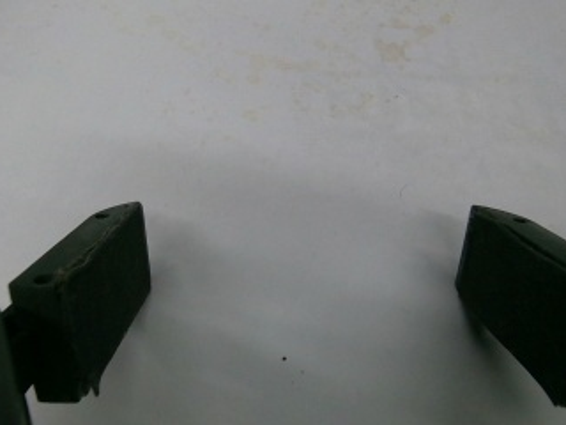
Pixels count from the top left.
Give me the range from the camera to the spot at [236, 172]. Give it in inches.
4.5
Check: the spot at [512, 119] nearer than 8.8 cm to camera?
no
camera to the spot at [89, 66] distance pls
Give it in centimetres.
13.1
